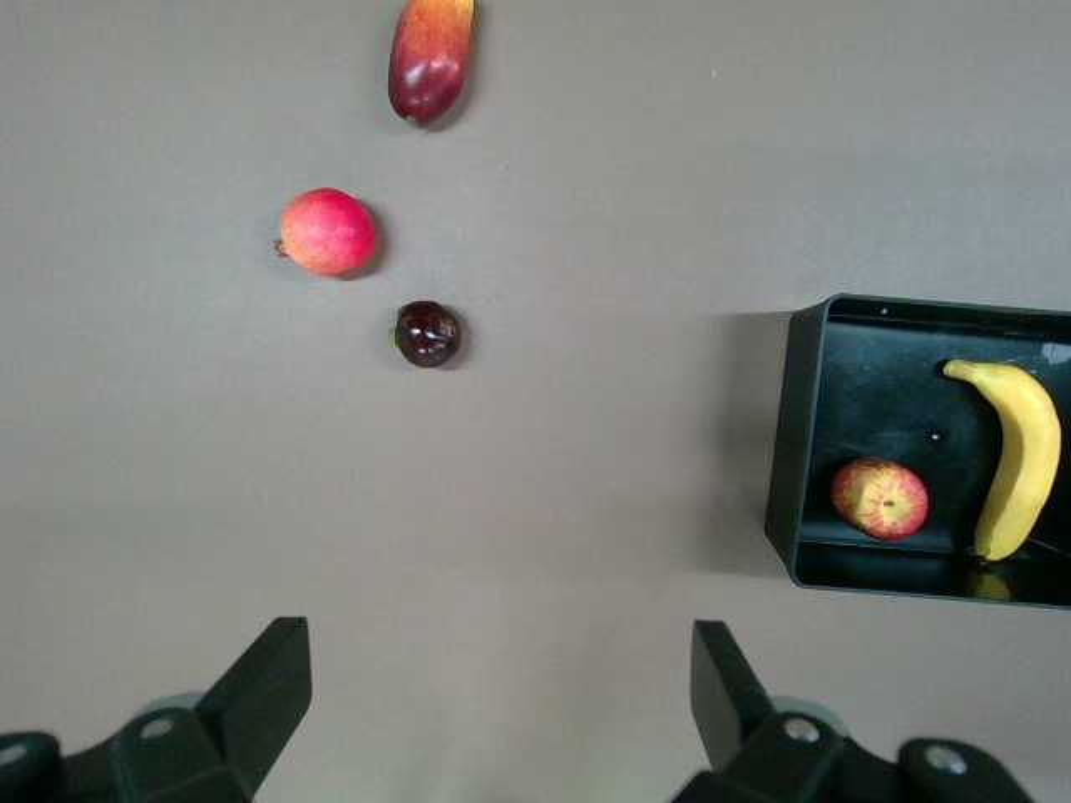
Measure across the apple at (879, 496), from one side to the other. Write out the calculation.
True span ≈ 6.6 cm
Opposite edges: (862, 531), (896, 464)
Span in the image = √((896 − 862)² + (531 − 464)²) = 75 px
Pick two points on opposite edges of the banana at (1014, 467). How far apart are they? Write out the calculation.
True span ≈ 16.1 cm
Opposite edges: (995, 364), (1027, 538)
Span in the image = √((1027 − 995)² + (538 − 364)²) = 177 px
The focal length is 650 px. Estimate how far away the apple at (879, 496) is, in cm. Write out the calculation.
Distance from the camera = focal length × true span ÷ span in the image = 650 × 6.6 ÷ 75 = 57.2 cm
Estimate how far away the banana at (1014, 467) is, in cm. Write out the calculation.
Distance from the camera = focal length × true span ÷ span in the image = 650 × 16.1 ÷ 177 = 59.1 cm
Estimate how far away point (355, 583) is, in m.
0.654
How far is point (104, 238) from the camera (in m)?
0.621
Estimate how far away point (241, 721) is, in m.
0.117
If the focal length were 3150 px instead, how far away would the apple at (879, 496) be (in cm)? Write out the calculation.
Distance from the camera = focal length × true span ÷ span in the image = 3150 × 6.6 ÷ 75 = 277.2 cm
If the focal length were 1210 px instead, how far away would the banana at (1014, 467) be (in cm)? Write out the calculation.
Distance from the camera = focal length × true span ÷ span in the image = 1210 × 16.1 ÷ 177 = 110.1 cm
